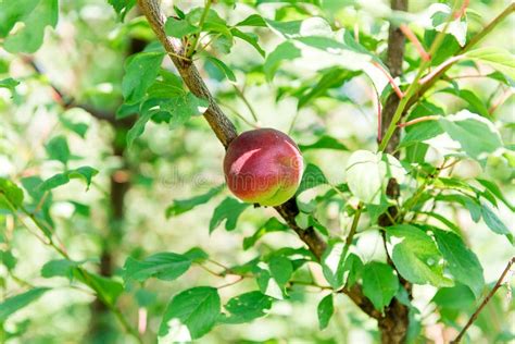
Straight-line distance, the green leaf located at x=156, y=267 to the thin twig located at x=352, y=229: 15.0 centimeters.
The estimated distance from the spot at pixel x=278, y=263 to the nectarine located at x=263, y=167 is 7.8 centimeters.
A straight line from the spot at pixel x=375, y=193 to the spot at pixel x=152, y=11 would be 18.9 centimeters long.
The z-distance from the camera to the thin twig located at x=352, y=229 is 68.7 centimeters.
